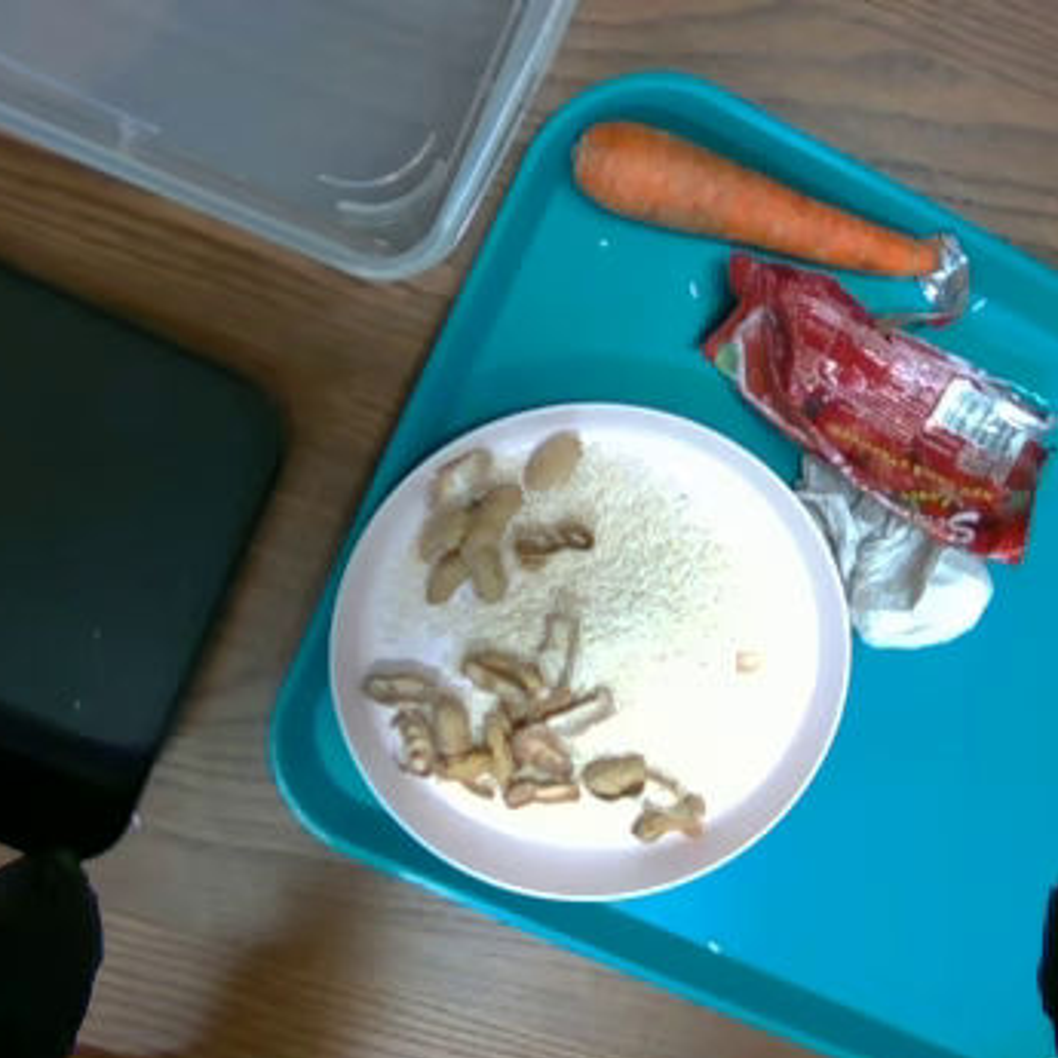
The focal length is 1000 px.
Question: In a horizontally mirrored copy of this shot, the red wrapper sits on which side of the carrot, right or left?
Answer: left

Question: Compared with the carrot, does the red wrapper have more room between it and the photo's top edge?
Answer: yes

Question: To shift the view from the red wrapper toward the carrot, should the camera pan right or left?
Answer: left

